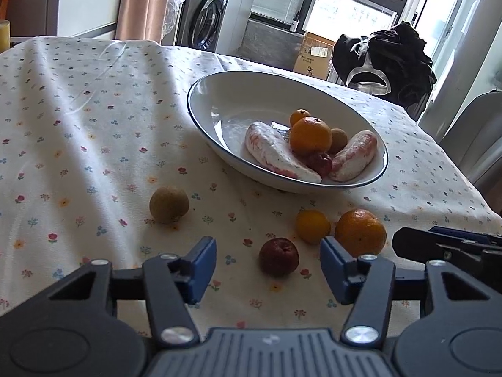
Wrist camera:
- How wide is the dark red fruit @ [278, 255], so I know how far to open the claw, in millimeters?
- 26 millimeters wide.
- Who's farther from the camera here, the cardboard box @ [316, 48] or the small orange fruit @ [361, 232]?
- The cardboard box lies farther out.
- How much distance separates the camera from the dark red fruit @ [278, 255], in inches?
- About 7.6 inches from the camera.
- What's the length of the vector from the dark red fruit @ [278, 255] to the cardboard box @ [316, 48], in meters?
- Looks like 2.415 meters.
